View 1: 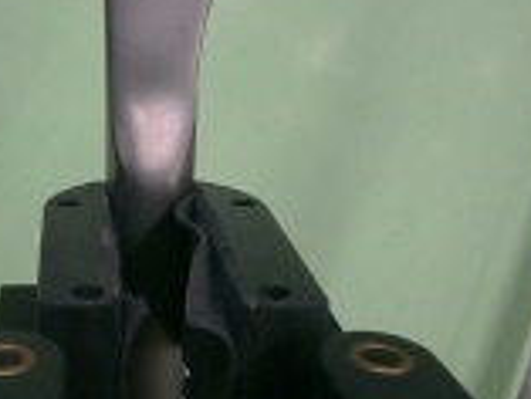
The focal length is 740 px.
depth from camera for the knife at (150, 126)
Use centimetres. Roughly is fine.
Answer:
10 cm
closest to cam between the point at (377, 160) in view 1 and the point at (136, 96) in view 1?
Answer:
The point at (136, 96) in view 1
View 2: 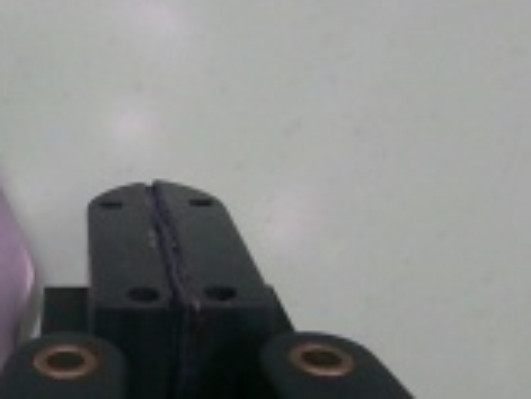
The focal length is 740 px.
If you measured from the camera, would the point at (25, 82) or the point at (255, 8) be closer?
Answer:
The point at (25, 82)
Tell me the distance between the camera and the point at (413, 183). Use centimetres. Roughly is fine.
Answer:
16 cm
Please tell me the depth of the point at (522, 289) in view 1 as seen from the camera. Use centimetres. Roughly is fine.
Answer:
24 cm
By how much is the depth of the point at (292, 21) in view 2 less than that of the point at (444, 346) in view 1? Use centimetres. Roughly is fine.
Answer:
6 cm
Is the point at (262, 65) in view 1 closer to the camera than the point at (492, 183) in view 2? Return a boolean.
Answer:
False
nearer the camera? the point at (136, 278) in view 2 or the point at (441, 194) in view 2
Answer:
The point at (136, 278) in view 2
